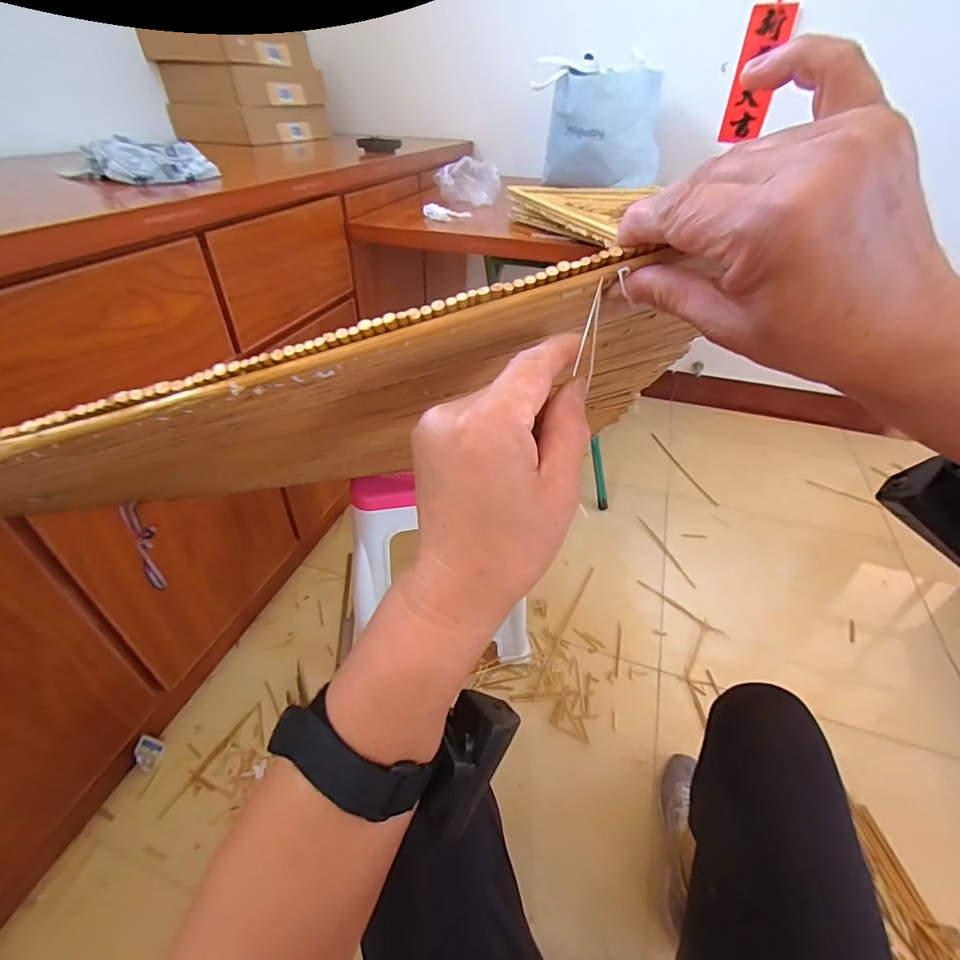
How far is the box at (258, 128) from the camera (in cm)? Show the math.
Opposite edges: (171, 124), (330, 127)
True span: about 43.8 cm
Apparent span = sqrt((330 - 171)^2 + (127 - 124)^2) = 159 px
Focal length: about 470 px
Distance from the camera = focal length * true span / apparent span = 470 * 43.8 / 159 = 129.5 cm
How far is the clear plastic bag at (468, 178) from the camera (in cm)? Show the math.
Opposite edges: (435, 180), (500, 180)
True span: about 15.4 cm
Apparent span = 500 - 435 = 65 px
Distance from the camera = focal length * true span / apparent span = 470 * 15.4 / 65 = 111.4 cm
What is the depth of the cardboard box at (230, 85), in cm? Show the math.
Opposite edges: (163, 84), (324, 87)
True span: about 43.0 cm
Apparent span = sqrt((324 - 163)^2 + (87 - 84)^2) = 161 px
Distance from the camera = focal length * true span / apparent span = 470 * 43.0 / 161 = 125.5 cm
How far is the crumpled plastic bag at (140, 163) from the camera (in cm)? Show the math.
Opposite edges: (81, 157), (219, 170)
True span: about 21.9 cm
Apparent span = sqrt((219 - 81)^2 + (170 - 157)^2) = 139 px
Distance from the camera = focal length * true span / apparent span = 470 * 21.9 / 139 = 74.1 cm
